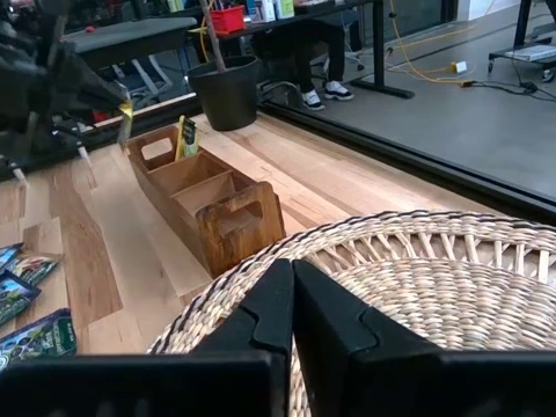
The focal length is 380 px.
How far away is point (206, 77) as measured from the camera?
0.594 meters

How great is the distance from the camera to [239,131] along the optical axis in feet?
2.041

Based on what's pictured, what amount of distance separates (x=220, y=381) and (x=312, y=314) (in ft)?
0.152

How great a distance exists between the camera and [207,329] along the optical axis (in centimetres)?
27.0

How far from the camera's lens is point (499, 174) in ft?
6.275

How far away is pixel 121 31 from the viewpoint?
112.1cm

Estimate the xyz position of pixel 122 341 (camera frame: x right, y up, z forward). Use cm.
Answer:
(-11.8, -10.1, 27.8)

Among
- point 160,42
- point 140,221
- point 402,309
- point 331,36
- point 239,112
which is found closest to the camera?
point 402,309

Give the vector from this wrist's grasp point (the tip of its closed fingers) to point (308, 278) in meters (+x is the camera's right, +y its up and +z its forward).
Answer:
(0.002, 0.002, -0.020)

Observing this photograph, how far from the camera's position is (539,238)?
0.290 meters

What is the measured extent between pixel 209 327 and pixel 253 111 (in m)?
0.448

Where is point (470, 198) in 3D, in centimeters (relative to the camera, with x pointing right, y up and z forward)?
(17.9, 0.9, 35.7)

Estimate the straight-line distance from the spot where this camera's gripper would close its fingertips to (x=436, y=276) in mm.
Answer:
205

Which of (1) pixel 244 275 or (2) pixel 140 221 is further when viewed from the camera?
(2) pixel 140 221

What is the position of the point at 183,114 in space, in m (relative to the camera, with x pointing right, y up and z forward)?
(-0.196, 0.195, 0.768)

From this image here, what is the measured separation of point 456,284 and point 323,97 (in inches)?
128.07

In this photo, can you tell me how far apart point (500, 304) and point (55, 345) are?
321 millimetres

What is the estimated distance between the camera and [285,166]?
484 millimetres

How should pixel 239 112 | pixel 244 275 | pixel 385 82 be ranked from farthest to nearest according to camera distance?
pixel 385 82 → pixel 239 112 → pixel 244 275

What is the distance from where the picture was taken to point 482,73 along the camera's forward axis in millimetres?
3104

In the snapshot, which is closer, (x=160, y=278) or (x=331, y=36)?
(x=160, y=278)

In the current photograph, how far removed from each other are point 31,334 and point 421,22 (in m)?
4.739

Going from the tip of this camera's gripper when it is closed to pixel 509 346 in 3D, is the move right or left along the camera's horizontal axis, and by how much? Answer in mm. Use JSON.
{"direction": "right", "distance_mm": 130}

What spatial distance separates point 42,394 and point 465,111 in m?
2.965

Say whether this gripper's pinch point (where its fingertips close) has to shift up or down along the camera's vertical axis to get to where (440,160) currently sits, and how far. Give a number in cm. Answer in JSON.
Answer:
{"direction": "up", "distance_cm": 6.9}

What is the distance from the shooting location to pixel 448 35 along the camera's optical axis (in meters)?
4.244
